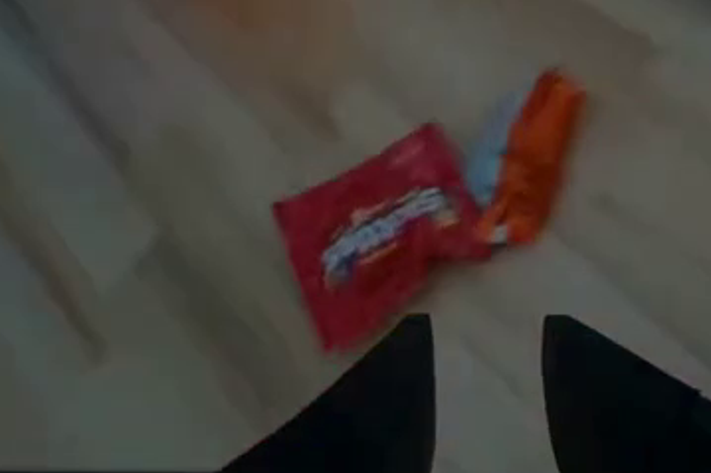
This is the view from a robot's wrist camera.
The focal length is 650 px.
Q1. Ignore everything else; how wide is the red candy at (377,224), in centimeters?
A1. roughly 8.1cm

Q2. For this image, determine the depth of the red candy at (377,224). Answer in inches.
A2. roughly 10.8in

